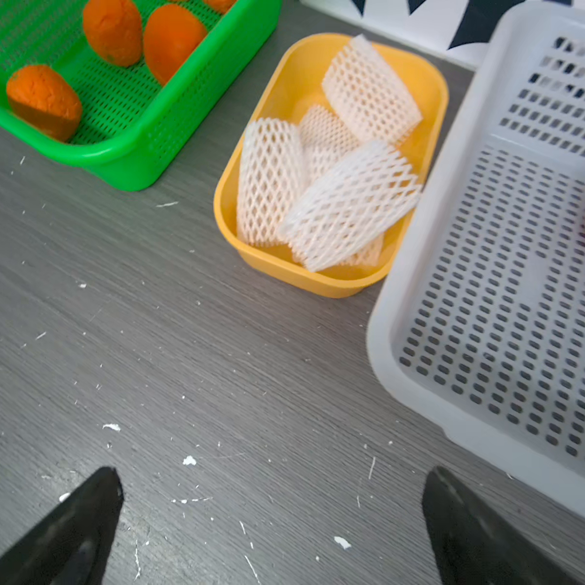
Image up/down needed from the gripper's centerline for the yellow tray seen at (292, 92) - Up
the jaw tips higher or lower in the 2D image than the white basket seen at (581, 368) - Lower
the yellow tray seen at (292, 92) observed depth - 0.355 m
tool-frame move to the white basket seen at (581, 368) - Right by 0.263 m, then down by 0.092 m, then forward by 0.166 m
